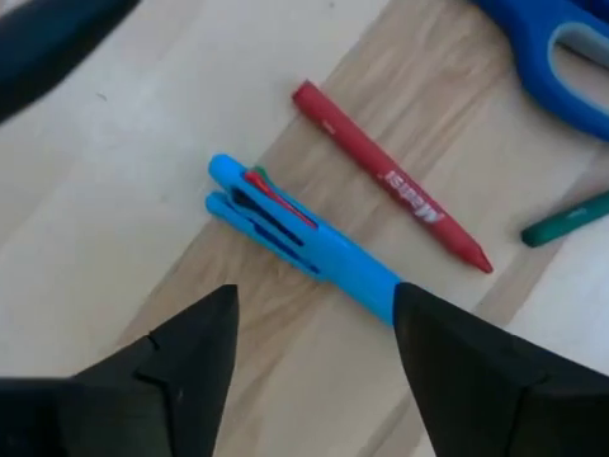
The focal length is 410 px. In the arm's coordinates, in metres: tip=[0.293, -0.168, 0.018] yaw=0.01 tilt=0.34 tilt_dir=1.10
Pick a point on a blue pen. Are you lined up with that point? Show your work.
Blue pen: pixel (297, 227)
Spot straight below the gripper: (299, 287)
Gap right in the picture ≈ -0.002 m
Gap up in the picture ≈ 0.020 m
Picture right, in the arm's axes = (cos(yaw), sin(yaw)) = (cos(0.01), sin(0.01)) = (1.000, 0.010)
Picture up, in the arm's axes = (-sin(yaw), cos(yaw)) = (-0.010, 1.000)
Move = gap right · picture right + gap up · picture up = -0.002 · (1.000, 0.010) + 0.020 · (-0.010, 1.000) = (-0.002, 0.020) m
New position = tip + move = (0.293, -0.168) + (-0.002, 0.020) = (0.291, -0.148) m
Length of the move = √((-0.002)² + 0.020²) = 0.02010 m
Lined up (within 0.02 m)? 0.02010 ≥ 0.02, so no
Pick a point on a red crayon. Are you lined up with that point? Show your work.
Red crayon: pixel (390, 177)
Spot straight below the gripper: (299, 287)
Gap right in the picture ≈ 0.028 m
Gap up in the picture ≈ 0.036 m
Picture right, in the arm's axes = (cos(yaw), sin(yaw)) = (cos(0.01), sin(0.01)) = (1.000, 0.010)
Picture up, in the arm's axes = (-sin(yaw), cos(yaw)) = (-0.010, 1.000)
Move = gap right · picture right + gap up · picture up = 0.028 · (1.000, 0.010) + 0.036 · (-0.010, 1.000) = (0.028, 0.036) m
New position = tip + move = (0.293, -0.168) + (0.028, 0.036) = (0.321, -0.132) m
Length of the move = √(0.028² + 0.036²) = 0.046 m
Lined up (within 0.02 m)? 0.046 ≥ 0.02, so no
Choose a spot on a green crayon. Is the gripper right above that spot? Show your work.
Green crayon: pixel (608, 201)
Spot straight below the gripper: (299, 287)
Gap right in the picture ≈ 0.106 m
Gap up in the picture ≈ 0.028 m
Picture right, in the arm's axes = (cos(yaw), sin(yaw)) = (cos(0.01), sin(0.01)) = (1.000, 0.010)
Picture up, in the arm's axes = (-sin(yaw), cos(yaw)) = (-0.010, 1.000)
Move = gap right · picture right + gap up · picture up = 0.106 · (1.000, 0.010) + 0.028 · (-0.010, 1.000) = (0.106, 0.029) m
New position = tip + move = (0.293, -0.168) + (0.106, 0.029) = (0.399, -0.139) m
Length of the move = √(0.106² + 0.029²) = 0.110 m
Lined up (within 0.02 m)? 0.110 ≥ 0.02, so no
